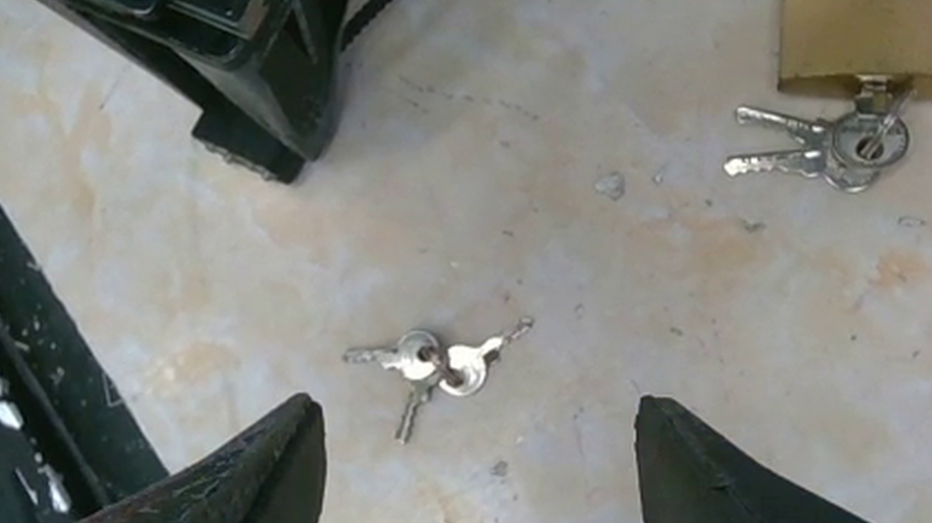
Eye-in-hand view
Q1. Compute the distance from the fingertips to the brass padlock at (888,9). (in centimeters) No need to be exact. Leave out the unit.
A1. 17

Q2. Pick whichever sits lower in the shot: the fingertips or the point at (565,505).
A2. the point at (565,505)

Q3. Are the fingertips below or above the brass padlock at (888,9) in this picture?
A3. below

